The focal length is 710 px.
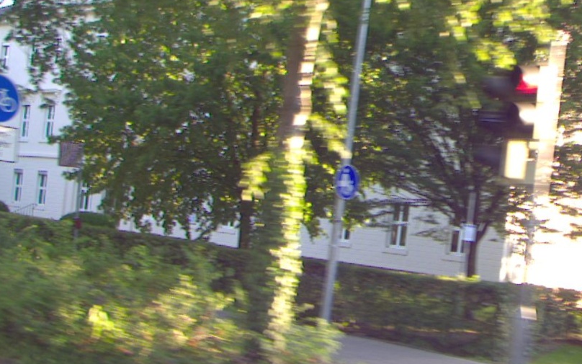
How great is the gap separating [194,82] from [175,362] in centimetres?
1316

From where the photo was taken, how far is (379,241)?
3022 cm

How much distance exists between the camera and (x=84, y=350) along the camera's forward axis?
7369 millimetres

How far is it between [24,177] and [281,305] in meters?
44.4

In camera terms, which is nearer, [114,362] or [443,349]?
[114,362]

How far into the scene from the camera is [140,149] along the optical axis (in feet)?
62.8

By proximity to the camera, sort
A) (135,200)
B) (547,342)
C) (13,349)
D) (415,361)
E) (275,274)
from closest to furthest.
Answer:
(275,274)
(13,349)
(415,361)
(547,342)
(135,200)

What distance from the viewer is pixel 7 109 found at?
9877 millimetres

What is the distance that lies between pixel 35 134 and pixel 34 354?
42387mm

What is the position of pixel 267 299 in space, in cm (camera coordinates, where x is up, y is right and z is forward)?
(-107, -21, 680)

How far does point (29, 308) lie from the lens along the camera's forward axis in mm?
8217

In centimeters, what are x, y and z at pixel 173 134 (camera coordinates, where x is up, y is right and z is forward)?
(105, -273, 1823)

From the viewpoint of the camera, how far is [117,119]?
18.3m

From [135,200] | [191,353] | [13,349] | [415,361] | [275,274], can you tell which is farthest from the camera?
[135,200]

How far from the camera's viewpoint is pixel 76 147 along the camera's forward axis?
17.5m

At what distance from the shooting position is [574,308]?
14276 mm

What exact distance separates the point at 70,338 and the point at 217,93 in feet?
34.0

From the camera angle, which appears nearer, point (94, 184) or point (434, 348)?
point (434, 348)

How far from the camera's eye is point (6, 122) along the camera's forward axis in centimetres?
988

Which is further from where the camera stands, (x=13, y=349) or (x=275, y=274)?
(x=13, y=349)

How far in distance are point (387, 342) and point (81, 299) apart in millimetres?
5430

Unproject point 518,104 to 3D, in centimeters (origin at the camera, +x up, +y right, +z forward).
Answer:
(57, 172, 527)

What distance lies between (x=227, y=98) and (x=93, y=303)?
9.28 metres
